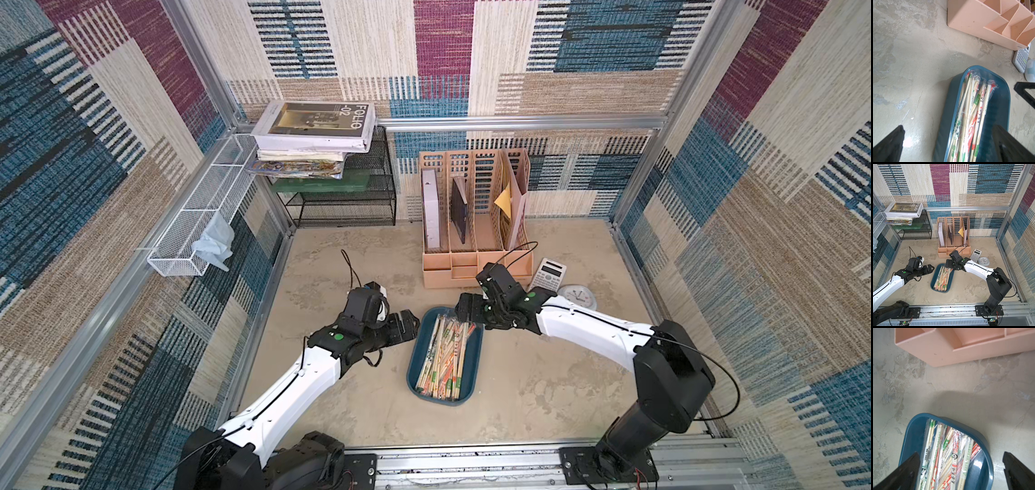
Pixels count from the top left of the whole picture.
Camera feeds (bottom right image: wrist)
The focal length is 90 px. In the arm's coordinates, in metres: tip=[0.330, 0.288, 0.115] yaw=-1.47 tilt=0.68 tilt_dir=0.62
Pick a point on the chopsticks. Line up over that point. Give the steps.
Chopsticks: at (946, 454)
Where the gripper would land: (980, 440)
Gap right in the image ≈ -0.071 m
Gap up in the image ≈ -0.030 m
Image right, in the arm's axes = (cos(yaw), sin(yaw)) = (cos(-1.47), sin(-1.47)) = (0.101, -0.995)
Image up, in the arm's axes = (-sin(yaw), cos(yaw)) = (0.995, 0.101)
Move = gap right · image right + gap up · image up = -0.071 · (0.101, -0.995) + (-0.030) · (0.995, 0.101) = (-0.037, 0.068) m
Target = tip + move = (0.330, 0.288) + (-0.037, 0.068) = (0.293, 0.356) m
Length of the move = √((-0.037)² + 0.068²) = 0.077 m
Lined up before the move (within 0.02 m)? 0.077 ≥ 0.02, so no
